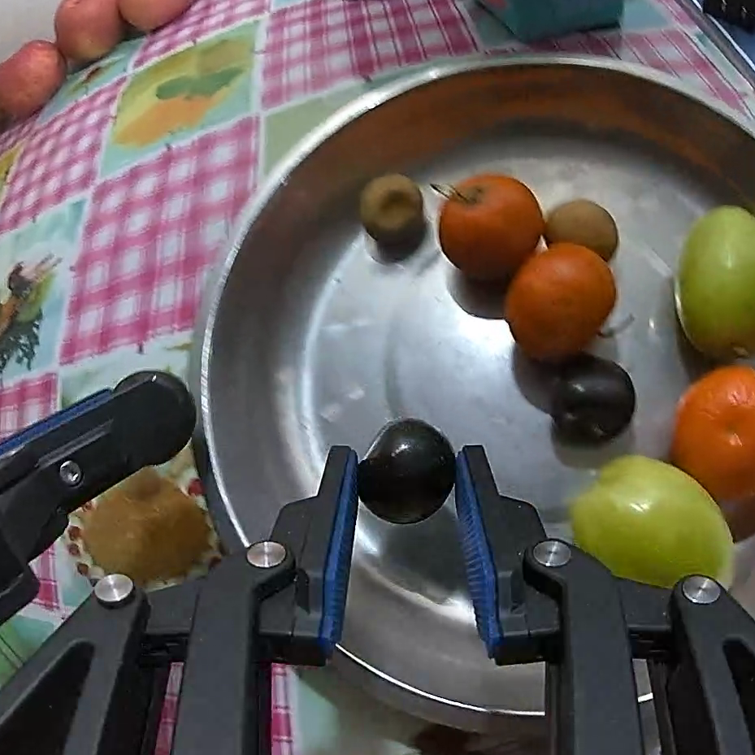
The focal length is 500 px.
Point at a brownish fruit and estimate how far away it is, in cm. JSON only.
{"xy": [491, 215], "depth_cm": 14.9}
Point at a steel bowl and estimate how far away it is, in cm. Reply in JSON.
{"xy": [328, 336], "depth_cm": 18.1}
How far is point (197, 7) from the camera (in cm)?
32.7
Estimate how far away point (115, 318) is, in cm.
21.2
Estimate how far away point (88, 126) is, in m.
0.288
